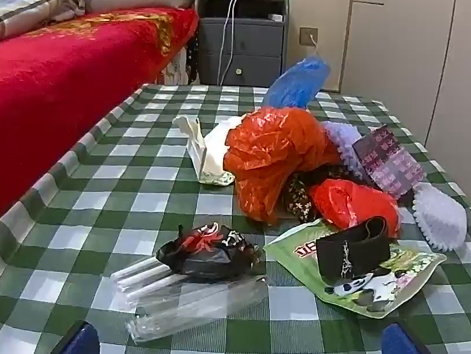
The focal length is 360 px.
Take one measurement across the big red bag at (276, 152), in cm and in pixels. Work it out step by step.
Physical size ≈ 9.0 cm
Edges: (236, 189), (315, 119)
Apparent size = √((315 - 236)² + (189 - 119)²) = 106 px
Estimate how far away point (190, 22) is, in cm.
105.7
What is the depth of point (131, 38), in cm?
61.8
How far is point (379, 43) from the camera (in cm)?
106.0
